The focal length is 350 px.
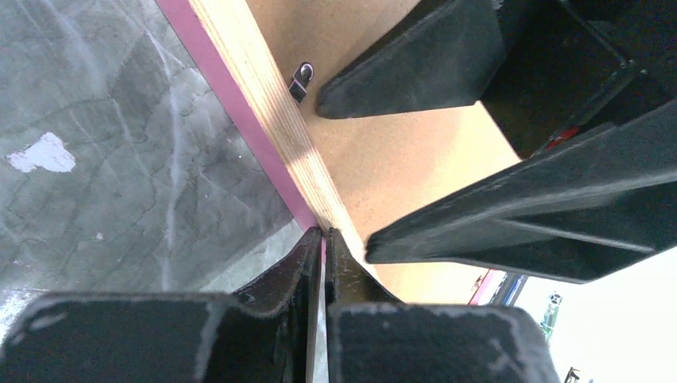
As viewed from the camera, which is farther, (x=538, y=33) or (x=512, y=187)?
(x=538, y=33)

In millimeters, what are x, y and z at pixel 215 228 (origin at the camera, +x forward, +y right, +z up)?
(132, -47, -13)

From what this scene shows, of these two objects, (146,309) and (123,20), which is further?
(123,20)

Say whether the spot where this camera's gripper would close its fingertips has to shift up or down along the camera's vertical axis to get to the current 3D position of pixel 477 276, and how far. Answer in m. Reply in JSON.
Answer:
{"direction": "down", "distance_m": 0.065}

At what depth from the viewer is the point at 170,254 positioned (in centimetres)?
12.2

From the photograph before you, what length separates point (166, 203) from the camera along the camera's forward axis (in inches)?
4.55

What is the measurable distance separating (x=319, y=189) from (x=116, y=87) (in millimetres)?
74

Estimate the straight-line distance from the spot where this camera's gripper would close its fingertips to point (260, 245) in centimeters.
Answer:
2.8

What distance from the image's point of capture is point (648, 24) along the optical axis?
95mm

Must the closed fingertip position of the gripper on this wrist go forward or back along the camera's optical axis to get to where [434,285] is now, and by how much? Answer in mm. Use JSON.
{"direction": "forward", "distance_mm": 126}

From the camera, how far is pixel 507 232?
10.2 centimetres

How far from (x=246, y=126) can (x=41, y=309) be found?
0.303ft

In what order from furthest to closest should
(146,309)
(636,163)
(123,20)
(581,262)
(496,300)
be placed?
1. (496,300)
2. (581,262)
3. (123,20)
4. (636,163)
5. (146,309)

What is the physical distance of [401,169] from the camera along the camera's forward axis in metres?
0.194

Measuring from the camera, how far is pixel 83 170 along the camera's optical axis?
0.096m

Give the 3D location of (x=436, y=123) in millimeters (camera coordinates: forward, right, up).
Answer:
(205, 59, 42)

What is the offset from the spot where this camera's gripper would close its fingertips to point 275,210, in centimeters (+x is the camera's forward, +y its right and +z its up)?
(0.1, -2.1, 1.0)

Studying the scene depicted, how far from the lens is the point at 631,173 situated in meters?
0.072

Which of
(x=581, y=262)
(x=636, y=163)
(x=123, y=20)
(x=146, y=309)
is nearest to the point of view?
(x=146, y=309)

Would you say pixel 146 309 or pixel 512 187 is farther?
pixel 512 187

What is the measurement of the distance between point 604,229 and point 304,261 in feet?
0.280

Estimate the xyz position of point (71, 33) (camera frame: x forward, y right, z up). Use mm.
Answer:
(86, -67, 41)

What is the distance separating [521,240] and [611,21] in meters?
0.076

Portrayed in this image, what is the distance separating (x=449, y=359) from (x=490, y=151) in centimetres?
26.8

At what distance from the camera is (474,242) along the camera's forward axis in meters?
0.103

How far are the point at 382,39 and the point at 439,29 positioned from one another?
1.9cm

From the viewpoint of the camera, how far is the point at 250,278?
0.151m
